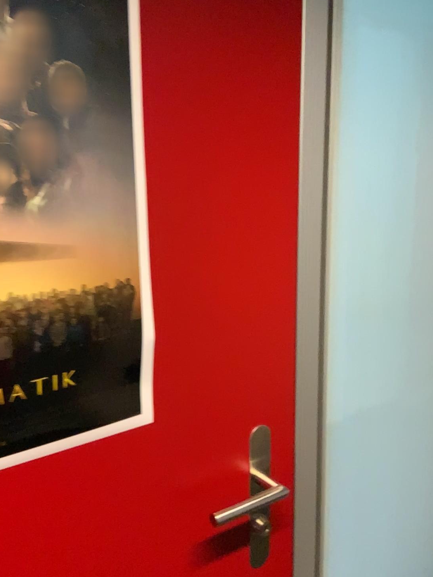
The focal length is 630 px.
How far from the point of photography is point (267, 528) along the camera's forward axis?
101 cm

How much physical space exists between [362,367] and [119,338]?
50cm

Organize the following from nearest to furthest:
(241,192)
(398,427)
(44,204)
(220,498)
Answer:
(44,204), (241,192), (220,498), (398,427)

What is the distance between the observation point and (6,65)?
63 centimetres

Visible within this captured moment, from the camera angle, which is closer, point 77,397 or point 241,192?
point 77,397

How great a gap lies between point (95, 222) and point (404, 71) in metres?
0.61

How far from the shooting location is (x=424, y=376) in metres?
1.22

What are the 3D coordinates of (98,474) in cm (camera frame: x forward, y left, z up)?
(81, 15, -23)

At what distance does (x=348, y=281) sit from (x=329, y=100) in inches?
11.5

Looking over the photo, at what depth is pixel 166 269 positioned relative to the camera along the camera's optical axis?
2.66 ft

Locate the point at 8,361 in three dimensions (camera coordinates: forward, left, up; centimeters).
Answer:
(70, 22, -8)

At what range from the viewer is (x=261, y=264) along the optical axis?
0.91m

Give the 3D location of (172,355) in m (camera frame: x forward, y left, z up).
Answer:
(0.84, 0.06, -0.09)

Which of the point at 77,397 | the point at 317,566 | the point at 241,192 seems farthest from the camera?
the point at 317,566

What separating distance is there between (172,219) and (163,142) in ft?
0.32

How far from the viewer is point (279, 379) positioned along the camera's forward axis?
97cm

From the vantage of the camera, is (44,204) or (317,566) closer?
(44,204)

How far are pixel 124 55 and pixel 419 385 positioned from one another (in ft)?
2.73

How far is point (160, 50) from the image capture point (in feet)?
2.45

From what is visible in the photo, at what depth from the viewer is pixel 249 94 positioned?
2.76 feet

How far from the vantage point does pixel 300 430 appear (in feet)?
3.32

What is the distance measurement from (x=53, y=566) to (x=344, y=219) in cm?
64

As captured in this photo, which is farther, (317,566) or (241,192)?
(317,566)
